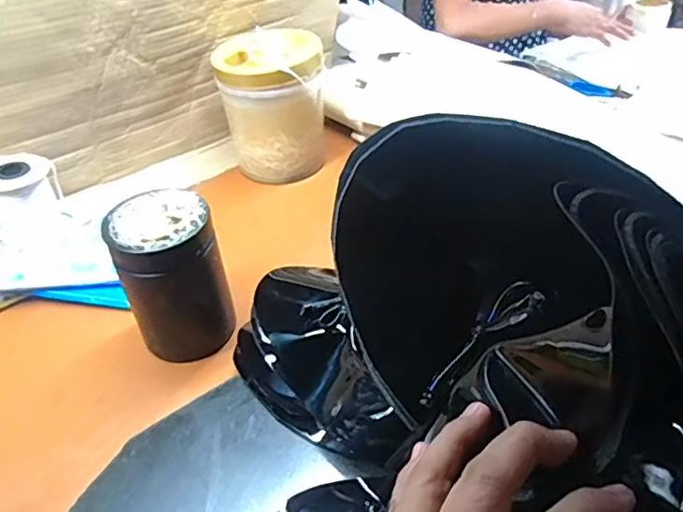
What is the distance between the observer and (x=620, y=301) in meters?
0.223

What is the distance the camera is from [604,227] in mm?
242

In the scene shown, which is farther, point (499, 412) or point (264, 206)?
point (264, 206)

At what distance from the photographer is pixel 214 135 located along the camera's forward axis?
2.821 ft

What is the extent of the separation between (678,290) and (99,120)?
2.245 feet

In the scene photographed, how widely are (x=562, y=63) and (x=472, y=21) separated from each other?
20.3cm

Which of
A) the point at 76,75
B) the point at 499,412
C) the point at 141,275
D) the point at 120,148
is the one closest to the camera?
the point at 499,412

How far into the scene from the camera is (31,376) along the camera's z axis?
553 mm

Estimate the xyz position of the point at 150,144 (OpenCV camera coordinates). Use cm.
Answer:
(-26.9, -15.8, 79.3)

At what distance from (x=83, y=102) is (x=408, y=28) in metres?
0.465

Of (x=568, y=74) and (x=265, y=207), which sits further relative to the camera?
(x=568, y=74)

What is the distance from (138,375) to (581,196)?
1.491ft

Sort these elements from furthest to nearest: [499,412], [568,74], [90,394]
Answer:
[568,74] → [90,394] → [499,412]

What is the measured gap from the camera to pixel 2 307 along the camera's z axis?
2.027 ft

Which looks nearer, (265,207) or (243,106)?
(243,106)

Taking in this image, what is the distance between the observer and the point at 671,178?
30.81 inches

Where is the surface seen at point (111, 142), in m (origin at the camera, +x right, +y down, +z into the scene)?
(-0.307, -0.151, 0.748)

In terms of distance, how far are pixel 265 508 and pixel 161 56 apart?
56.2cm

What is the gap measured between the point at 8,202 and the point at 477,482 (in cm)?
62.5

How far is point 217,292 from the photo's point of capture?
0.541 m

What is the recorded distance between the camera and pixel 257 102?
706 millimetres

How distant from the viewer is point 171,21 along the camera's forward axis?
2.274 ft

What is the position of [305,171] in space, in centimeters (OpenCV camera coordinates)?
(-5.1, -12.2, 80.6)
